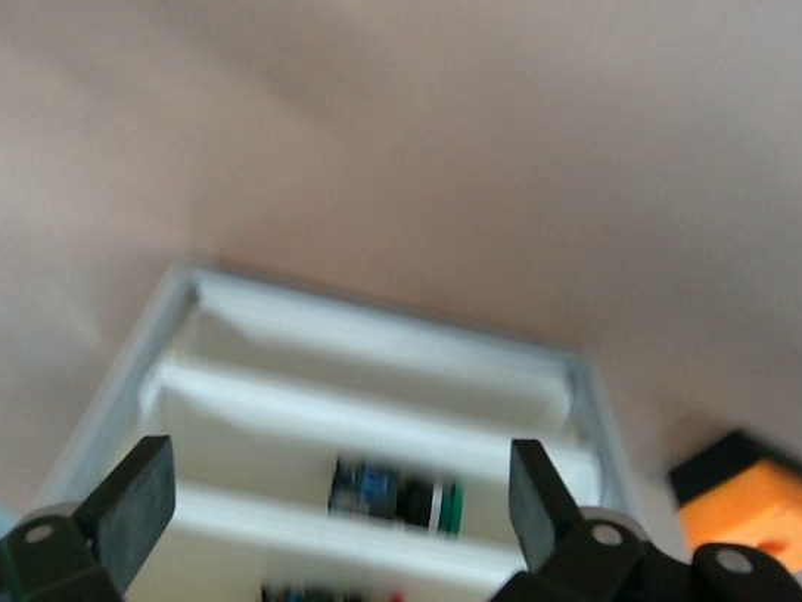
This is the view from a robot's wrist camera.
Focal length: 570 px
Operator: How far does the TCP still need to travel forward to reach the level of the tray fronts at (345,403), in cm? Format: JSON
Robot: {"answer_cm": 15.3}
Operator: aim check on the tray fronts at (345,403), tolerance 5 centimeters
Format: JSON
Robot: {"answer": true}
